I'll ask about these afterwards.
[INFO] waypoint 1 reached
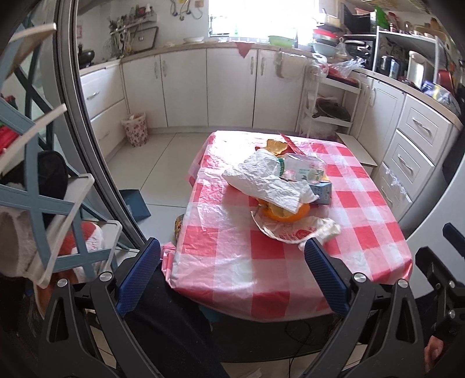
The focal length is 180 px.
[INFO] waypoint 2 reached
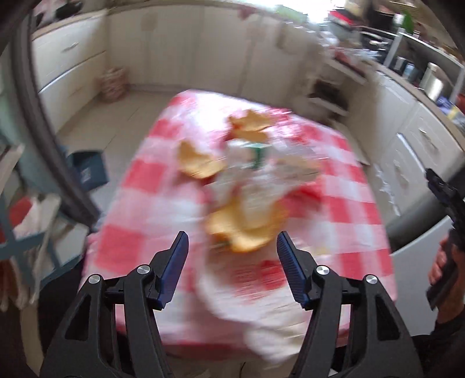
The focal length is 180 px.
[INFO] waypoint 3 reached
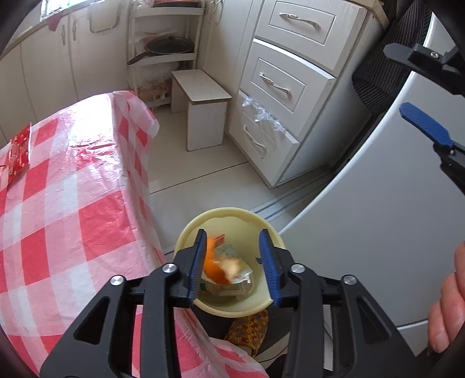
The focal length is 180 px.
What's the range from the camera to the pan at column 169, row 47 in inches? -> 27.7
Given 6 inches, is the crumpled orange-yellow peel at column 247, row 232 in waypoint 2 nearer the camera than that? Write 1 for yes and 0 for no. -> 0
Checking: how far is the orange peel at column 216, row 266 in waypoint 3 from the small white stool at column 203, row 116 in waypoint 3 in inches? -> 22.1
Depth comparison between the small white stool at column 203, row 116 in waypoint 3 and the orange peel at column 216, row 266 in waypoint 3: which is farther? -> small white stool
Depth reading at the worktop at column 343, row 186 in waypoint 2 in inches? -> 12.8
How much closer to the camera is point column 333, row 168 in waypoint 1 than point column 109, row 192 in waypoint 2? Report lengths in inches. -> 7.8
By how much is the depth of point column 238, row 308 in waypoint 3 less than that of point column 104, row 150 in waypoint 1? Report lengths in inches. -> 30.9
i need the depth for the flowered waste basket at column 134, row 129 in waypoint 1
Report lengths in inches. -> 48.9
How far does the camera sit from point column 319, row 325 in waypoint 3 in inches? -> 1.7
